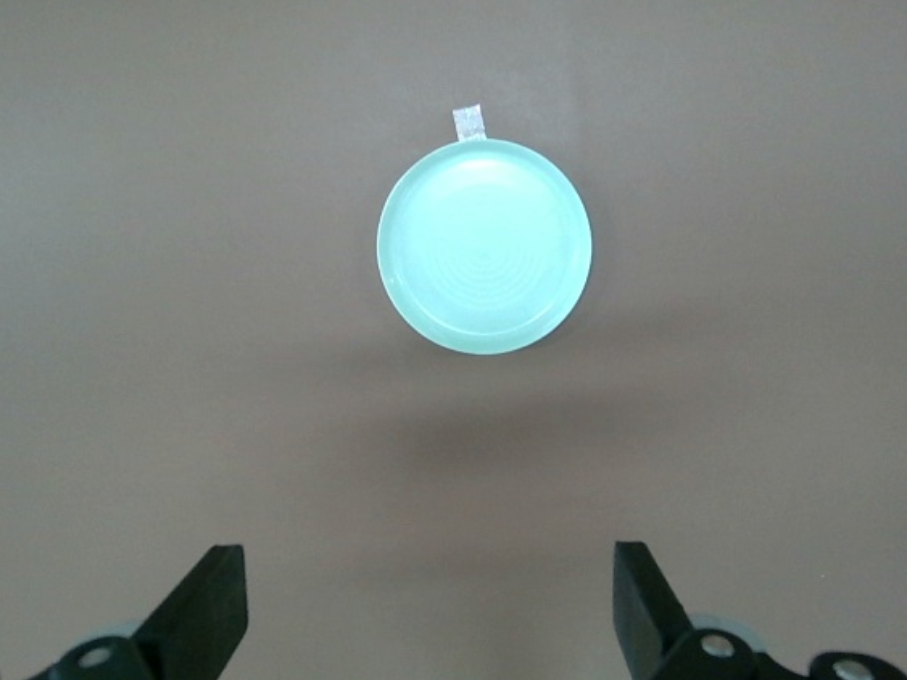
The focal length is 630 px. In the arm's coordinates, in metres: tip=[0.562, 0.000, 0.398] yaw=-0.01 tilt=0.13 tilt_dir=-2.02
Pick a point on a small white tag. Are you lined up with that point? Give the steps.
Small white tag: at (469, 121)
Where the gripper would land: (482, 299)
Error right in the picture ≈ -0.009 m
Error up in the picture ≈ 0.152 m
Picture right, in the arm's axes = (cos(yaw), sin(yaw)) = (cos(-0.01), sin(-0.01)) = (1.000, -0.010)
Picture up, in the arm's axes = (-sin(yaw), cos(yaw)) = (0.010, 1.000)
Move = error right · picture right + error up · picture up = -0.009 · (1.000, -0.010) + 0.152 · (0.010, 1.000) = (-0.007, 0.152) m
New position = tip + move = (0.562, 0.000) + (-0.007, 0.152) = (0.555, 0.152) m
Distance to move = √((-0.007)² + 0.152²) = 0.152 m
Lined up (within 0.02 m)? 0.152 ≥ 0.02, so no
